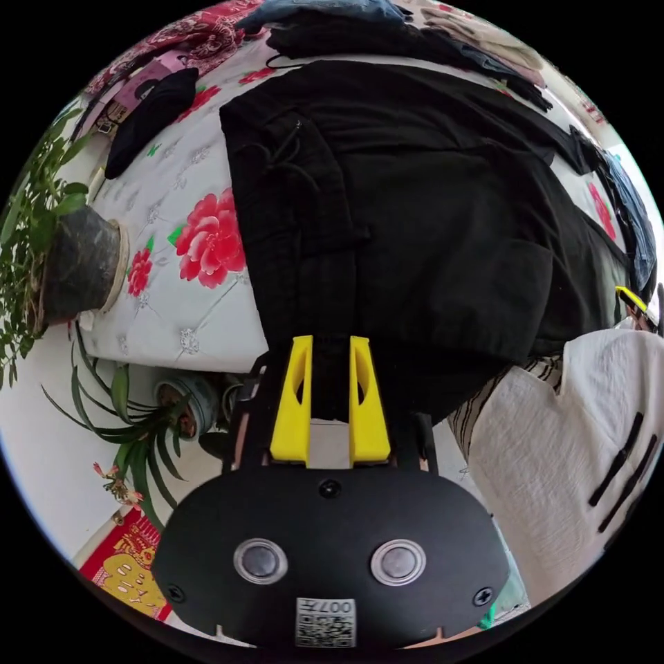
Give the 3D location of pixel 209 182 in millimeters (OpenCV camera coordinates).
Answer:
(-149, -186, 159)

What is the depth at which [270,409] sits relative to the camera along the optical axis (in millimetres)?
74

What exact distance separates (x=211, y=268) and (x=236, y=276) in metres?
0.035

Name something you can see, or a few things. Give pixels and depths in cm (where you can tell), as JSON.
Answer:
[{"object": "floral bedspread", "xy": [194, 242], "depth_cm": 16.9}, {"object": "dark pot", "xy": [76, 266]}]

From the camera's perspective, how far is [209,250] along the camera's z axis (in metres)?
0.168

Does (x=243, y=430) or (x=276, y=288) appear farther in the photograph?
(x=276, y=288)

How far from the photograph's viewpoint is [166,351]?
0.620ft

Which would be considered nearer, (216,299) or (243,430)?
(243,430)

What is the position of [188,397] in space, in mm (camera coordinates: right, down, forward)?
(-442, 182, 475)

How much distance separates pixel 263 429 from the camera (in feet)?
0.217

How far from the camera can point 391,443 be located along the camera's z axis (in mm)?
64

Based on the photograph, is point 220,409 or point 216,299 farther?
point 220,409

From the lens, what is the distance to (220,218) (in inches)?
6.48

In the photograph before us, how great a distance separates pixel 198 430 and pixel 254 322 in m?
0.610

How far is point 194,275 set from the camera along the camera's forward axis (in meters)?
0.171

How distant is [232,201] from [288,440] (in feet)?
0.747

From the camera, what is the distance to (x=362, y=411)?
7.6cm

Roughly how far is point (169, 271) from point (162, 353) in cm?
10.4
